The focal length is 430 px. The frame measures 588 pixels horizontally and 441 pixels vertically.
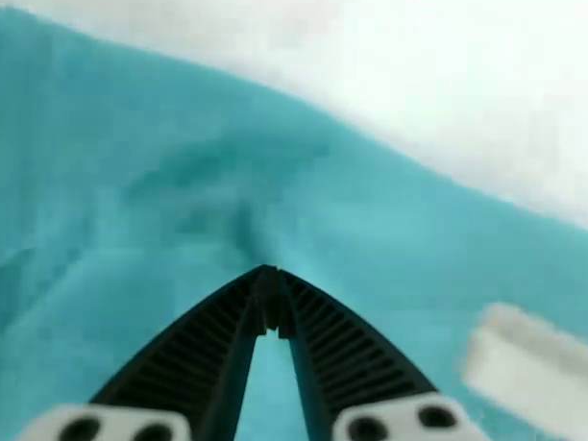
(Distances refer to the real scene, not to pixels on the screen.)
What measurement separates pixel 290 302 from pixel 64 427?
0.058 m

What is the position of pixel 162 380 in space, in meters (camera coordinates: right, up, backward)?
(-0.026, -0.032, -0.087)

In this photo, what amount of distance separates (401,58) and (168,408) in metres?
0.132

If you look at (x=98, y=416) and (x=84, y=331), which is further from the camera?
(x=84, y=331)

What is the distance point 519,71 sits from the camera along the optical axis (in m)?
0.156

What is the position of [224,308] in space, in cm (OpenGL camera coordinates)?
(-1.8, -2.3, -11.3)

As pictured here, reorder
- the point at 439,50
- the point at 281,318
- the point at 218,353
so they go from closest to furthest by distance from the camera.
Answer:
the point at 218,353 → the point at 281,318 → the point at 439,50

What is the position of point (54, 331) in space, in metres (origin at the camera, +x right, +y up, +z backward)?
(-0.076, -0.036, -0.140)

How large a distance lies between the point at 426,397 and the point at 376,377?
0.012 m

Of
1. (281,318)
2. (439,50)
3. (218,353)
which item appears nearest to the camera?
(218,353)

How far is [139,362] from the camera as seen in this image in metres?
0.091

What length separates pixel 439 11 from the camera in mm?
149

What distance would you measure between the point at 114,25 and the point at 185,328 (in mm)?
98

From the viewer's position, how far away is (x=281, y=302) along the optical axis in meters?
0.122

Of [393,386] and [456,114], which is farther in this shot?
[456,114]

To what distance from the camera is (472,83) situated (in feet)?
0.513

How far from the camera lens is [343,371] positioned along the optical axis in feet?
0.296

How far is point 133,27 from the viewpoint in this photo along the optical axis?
137 mm

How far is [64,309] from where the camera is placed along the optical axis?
139 mm

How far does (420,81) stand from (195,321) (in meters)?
0.113

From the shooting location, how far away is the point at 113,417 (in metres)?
0.074

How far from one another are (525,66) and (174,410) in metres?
0.158

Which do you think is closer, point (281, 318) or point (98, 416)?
point (98, 416)
